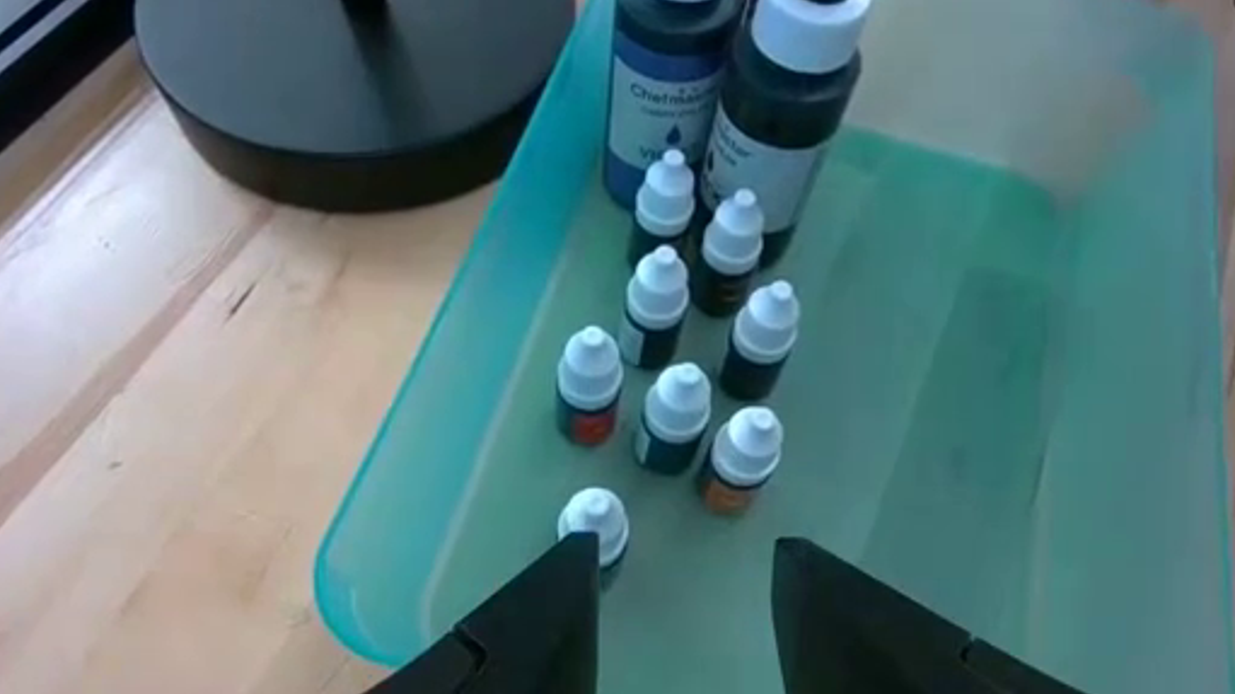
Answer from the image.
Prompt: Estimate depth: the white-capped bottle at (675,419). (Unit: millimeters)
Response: 213mm or so.

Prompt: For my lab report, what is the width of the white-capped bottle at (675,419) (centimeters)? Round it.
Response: Best guess: 2cm.

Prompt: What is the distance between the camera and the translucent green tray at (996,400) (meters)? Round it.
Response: 0.26m from the camera.

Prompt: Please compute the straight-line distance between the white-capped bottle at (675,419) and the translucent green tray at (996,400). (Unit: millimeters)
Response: 119mm

